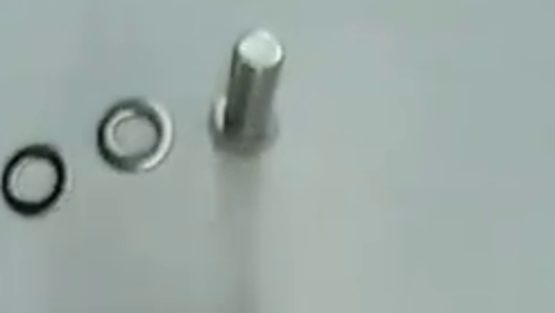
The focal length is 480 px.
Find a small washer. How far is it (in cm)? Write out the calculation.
Location: (143, 159)
Endpoints: (98, 134), (171, 134)
Size in the image = 171 - 98 = 73 px
Physical size ~ 3.5 cm
Depth = focal length * physical size / size in the image = 480 * 3.5 / 73 = 23.0 cm
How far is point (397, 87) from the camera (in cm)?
24.1
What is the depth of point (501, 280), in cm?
21.7
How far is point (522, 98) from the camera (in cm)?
24.9
